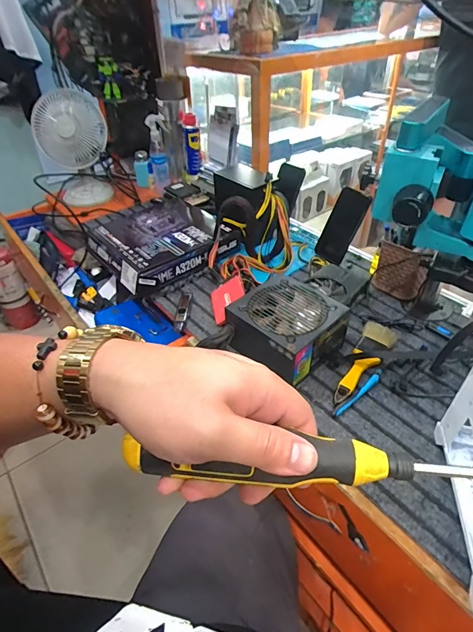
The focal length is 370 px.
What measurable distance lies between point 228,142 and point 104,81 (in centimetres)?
45.8

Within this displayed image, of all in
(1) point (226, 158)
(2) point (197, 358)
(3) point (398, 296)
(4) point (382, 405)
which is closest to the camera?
(2) point (197, 358)

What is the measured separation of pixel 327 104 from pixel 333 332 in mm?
1810

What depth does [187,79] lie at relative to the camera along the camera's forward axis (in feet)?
3.568

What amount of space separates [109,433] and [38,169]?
123.0cm

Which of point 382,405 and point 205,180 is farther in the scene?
point 205,180

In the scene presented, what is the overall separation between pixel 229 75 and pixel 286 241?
90.4 cm

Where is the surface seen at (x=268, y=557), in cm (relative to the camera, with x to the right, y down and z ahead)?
(5.1, 38.8, 59.6)

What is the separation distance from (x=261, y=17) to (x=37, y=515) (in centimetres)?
161.6

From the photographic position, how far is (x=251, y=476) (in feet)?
0.726

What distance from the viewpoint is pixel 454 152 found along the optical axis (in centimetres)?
52.9

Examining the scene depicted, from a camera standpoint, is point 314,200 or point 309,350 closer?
point 309,350

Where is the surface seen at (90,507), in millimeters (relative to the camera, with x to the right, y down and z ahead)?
(-483, 634, 1224)

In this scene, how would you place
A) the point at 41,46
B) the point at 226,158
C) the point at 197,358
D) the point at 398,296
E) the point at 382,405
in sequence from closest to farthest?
the point at 197,358
the point at 382,405
the point at 398,296
the point at 226,158
the point at 41,46

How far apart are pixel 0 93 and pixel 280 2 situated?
1.035 meters

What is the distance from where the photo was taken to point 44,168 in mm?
1729

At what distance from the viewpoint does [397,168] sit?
1.764 feet

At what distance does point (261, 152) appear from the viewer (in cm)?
104.6

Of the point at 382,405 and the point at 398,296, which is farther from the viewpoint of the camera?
the point at 398,296

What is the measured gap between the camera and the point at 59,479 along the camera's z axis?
130.0cm

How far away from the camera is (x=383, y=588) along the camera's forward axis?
1.633ft

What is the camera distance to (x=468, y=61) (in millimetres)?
1193

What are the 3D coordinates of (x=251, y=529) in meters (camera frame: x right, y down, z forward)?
(0.025, 0.350, 0.608)
